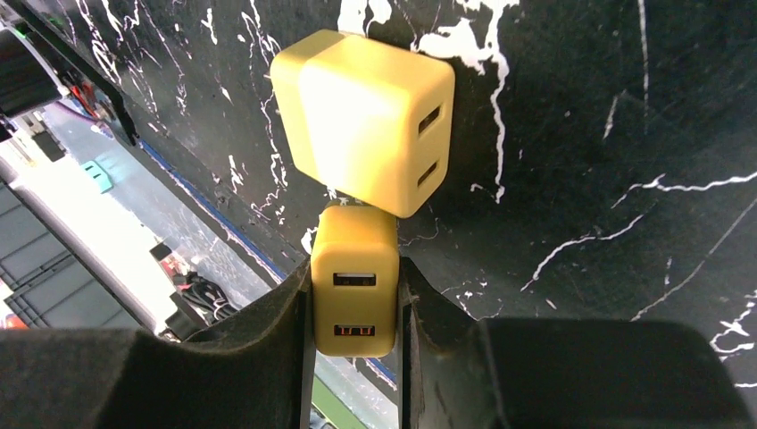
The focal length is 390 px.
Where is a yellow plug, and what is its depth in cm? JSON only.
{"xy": [363, 93], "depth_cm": 9.1}
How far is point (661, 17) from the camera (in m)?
0.07
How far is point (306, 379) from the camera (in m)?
0.12
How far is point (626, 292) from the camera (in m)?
0.11
